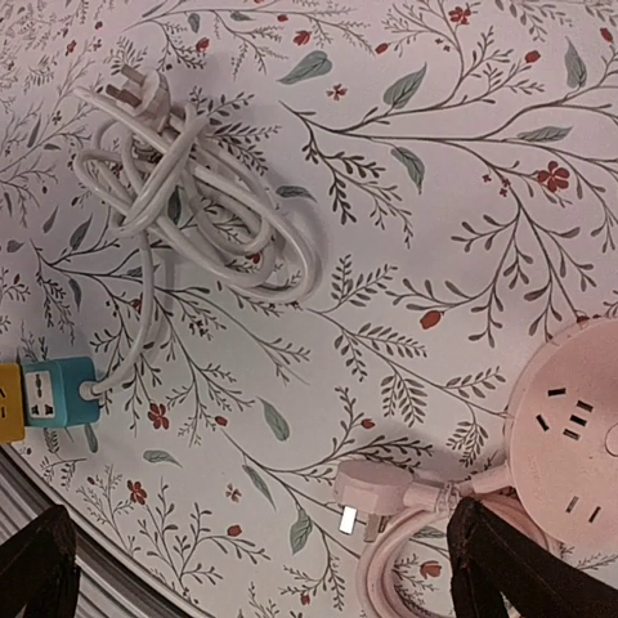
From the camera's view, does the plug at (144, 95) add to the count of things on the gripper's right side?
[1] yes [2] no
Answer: 2
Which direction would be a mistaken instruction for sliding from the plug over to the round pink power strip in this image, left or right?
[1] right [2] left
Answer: 2
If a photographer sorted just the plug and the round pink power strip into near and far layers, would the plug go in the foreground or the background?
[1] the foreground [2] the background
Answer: 2
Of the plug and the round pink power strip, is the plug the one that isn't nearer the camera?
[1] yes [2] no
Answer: 1
